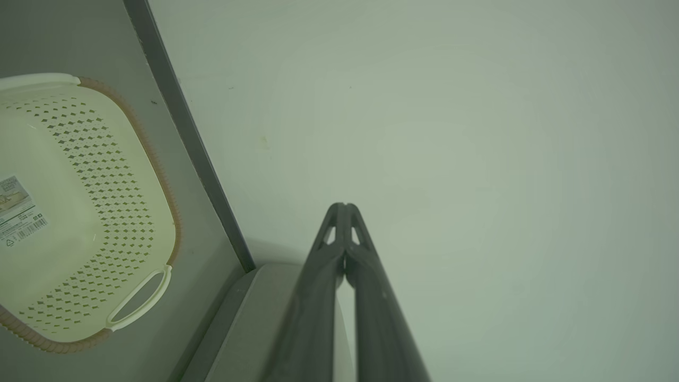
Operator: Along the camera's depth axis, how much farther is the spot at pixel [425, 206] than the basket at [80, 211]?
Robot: 9.7 inches
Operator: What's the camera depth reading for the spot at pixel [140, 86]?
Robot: 21.4 inches
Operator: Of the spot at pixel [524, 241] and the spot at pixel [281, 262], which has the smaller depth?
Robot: the spot at pixel [524, 241]
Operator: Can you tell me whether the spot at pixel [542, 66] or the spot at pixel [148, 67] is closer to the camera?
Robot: the spot at pixel [542, 66]
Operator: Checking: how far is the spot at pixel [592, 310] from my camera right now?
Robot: 26.9 inches
